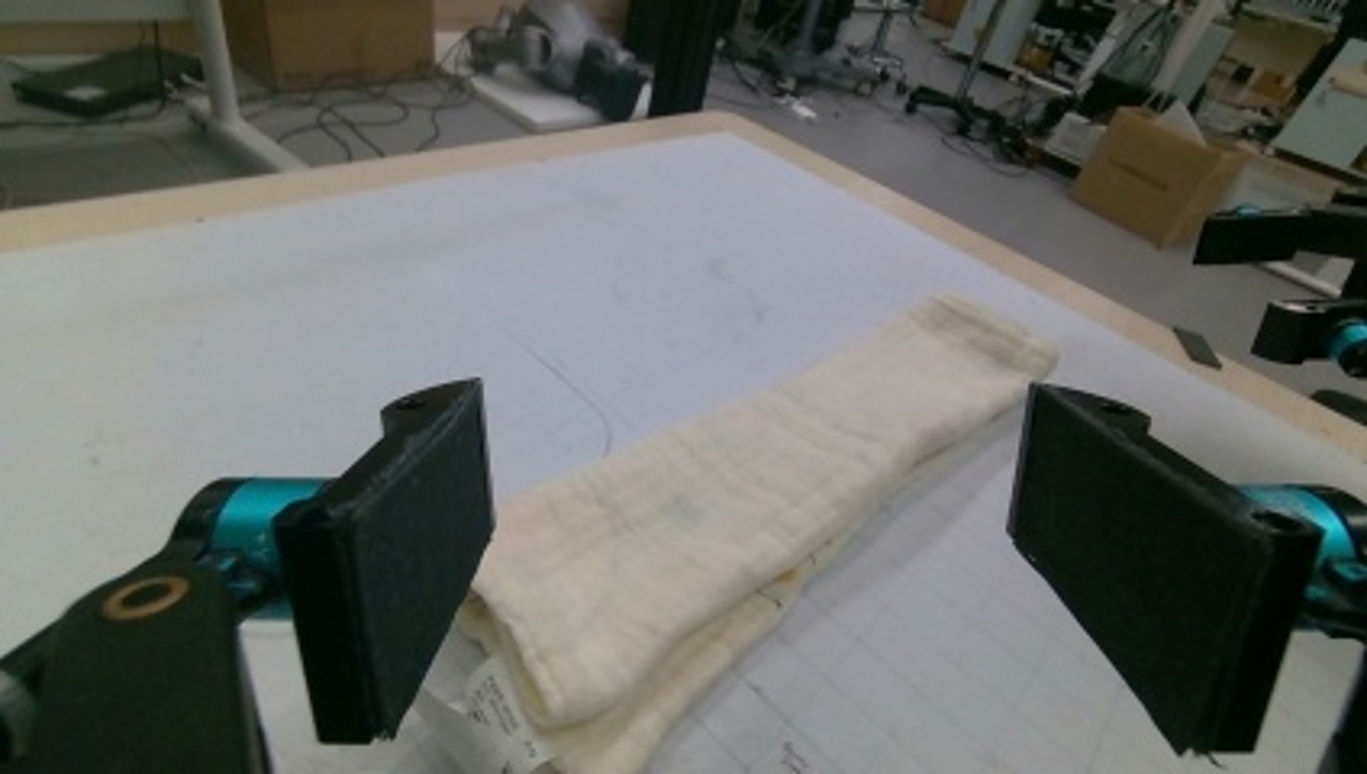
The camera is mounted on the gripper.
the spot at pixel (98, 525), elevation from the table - 0.00 m.
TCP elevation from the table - 0.11 m.
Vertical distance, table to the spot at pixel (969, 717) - 0.00 m.
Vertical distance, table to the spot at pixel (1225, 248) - 0.09 m.
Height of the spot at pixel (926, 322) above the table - 0.02 m.
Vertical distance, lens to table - 0.18 m.
